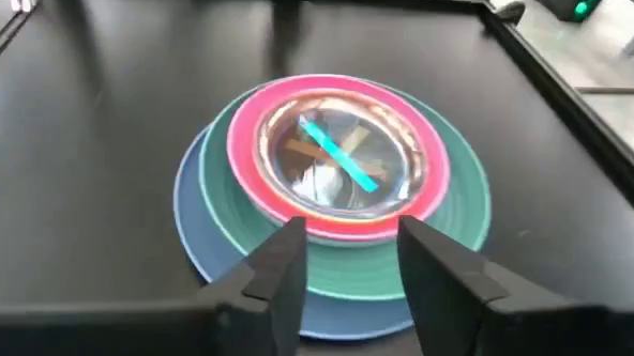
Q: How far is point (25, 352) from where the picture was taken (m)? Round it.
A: approximately 0.04 m
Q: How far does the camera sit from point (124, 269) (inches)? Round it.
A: approximately 10 in
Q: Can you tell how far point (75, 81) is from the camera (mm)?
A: approximately 391 mm
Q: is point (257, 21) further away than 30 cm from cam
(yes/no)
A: yes
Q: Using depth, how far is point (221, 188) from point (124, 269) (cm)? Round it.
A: approximately 10 cm
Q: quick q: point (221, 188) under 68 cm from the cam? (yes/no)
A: yes
